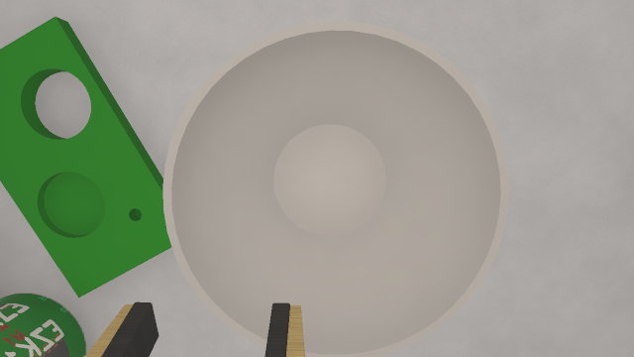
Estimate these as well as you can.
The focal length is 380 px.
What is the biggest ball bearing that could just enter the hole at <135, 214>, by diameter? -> Approx. 0.8 cm.
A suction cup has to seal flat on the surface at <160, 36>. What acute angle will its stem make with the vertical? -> Approx. 0 degrees.
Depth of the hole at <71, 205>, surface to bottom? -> Approx. 0.6 cm.
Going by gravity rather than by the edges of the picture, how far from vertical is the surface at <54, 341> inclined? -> Approx. 0 degrees.
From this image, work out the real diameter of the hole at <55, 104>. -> Approx. 4.1 cm.
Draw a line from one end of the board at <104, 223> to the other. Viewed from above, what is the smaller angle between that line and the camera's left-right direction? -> Approx. 61 degrees.
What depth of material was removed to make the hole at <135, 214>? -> Approx. 0.8 cm.
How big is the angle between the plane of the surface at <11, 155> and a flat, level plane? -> Approx. 0 degrees.
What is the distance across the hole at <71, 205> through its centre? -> Approx. 4.1 cm.
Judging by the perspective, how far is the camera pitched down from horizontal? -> Approx. 82 degrees.
